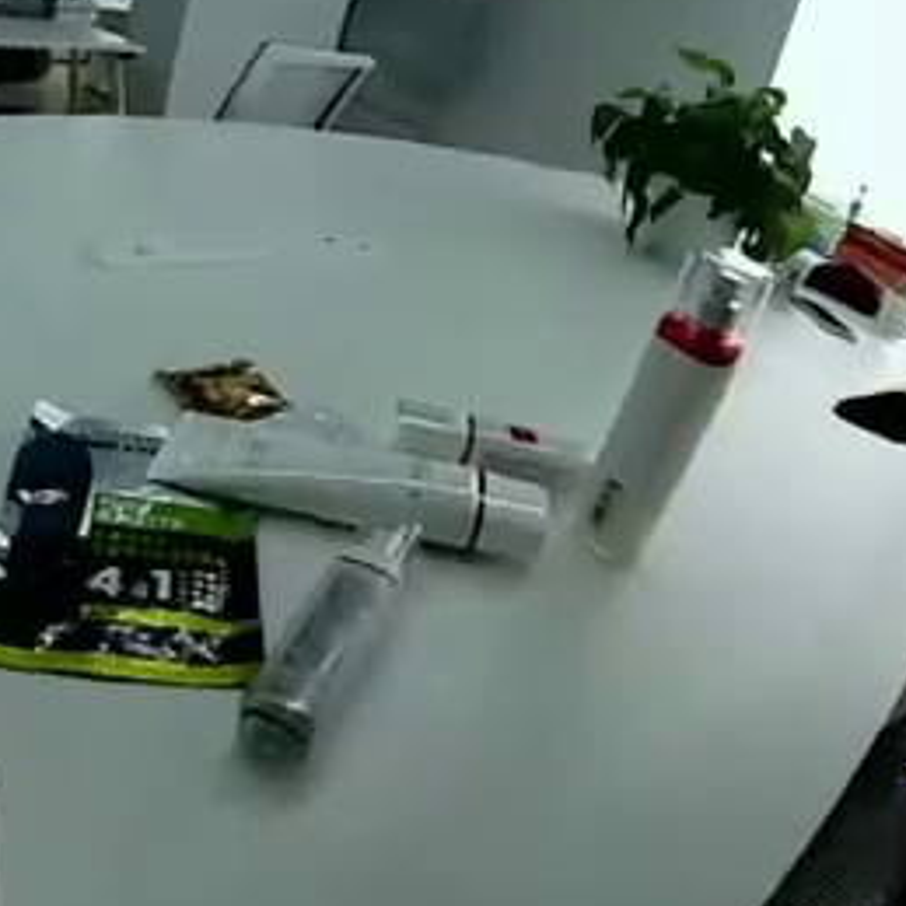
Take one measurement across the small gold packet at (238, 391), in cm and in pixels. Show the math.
Real size ~ 6.6 cm
Opposite edges: (166, 391), (278, 391)
Size in pixels = 278 - 166 = 112 px
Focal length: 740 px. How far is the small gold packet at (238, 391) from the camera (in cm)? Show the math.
Distance = focal length * real size / size in pixels = 740 * 6.6 / 112 = 43.6 cm
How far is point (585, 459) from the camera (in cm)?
41.0
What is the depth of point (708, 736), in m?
0.295
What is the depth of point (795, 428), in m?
0.656
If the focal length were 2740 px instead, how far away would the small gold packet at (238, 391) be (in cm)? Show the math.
Distance = focal length * real size / size in pixels = 2740 * 6.6 / 112 = 161.5 cm
